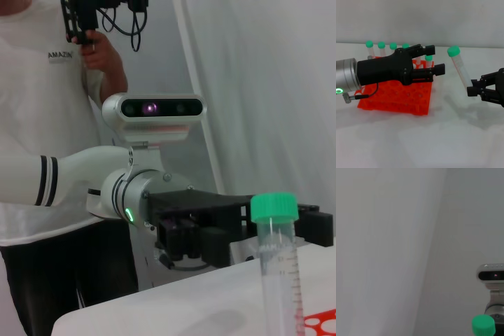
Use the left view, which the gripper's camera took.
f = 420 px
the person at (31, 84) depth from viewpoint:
94.7 centimeters
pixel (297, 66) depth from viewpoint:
90.8 centimeters
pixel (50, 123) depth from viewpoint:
97.0 centimeters
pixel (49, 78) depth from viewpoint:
96.1 centimeters
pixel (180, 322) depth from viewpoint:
55.9 centimeters
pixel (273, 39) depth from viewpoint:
99.2 centimeters
